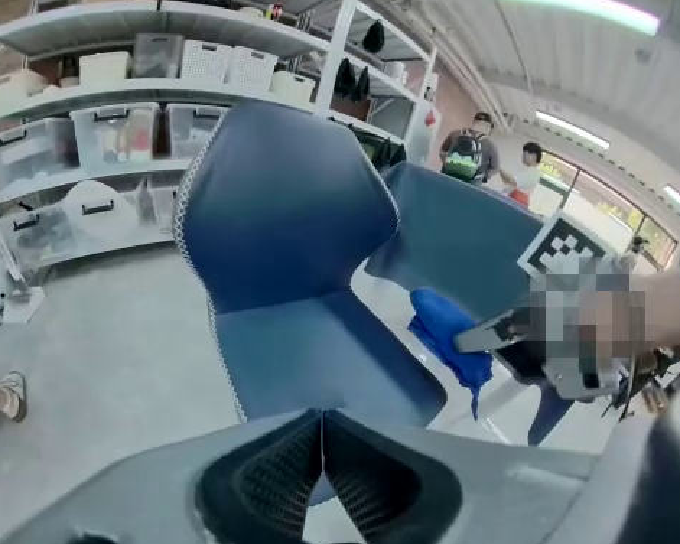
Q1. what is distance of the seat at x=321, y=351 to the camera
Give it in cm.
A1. 39.8 cm.

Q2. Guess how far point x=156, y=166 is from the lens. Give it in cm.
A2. That's 89.3 cm.

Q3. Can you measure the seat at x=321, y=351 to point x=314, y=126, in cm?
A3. It comes to 43.6 cm.

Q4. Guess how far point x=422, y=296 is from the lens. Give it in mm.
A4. The depth is 280 mm.

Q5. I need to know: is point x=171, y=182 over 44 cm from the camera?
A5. Yes

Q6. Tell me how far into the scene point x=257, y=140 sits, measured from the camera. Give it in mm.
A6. Depth: 323 mm.

